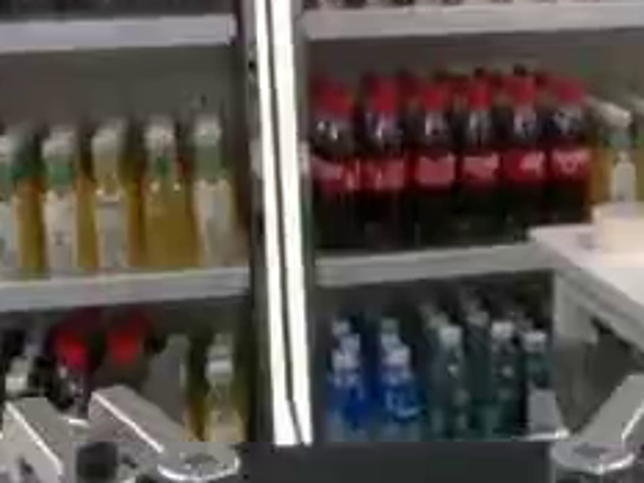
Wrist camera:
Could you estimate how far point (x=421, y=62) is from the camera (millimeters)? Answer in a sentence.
The depth of point (x=421, y=62) is 1624 mm.

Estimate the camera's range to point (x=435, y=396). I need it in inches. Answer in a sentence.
Point (x=435, y=396) is at a depth of 55.1 in.

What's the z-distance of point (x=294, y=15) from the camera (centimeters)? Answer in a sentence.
The camera is separated from point (x=294, y=15) by 116.7 cm.

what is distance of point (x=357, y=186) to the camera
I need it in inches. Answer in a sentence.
The range from the camera to point (x=357, y=186) is 52.8 in.

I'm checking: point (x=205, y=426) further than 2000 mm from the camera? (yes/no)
no

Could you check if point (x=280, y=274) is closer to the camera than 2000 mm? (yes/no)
yes

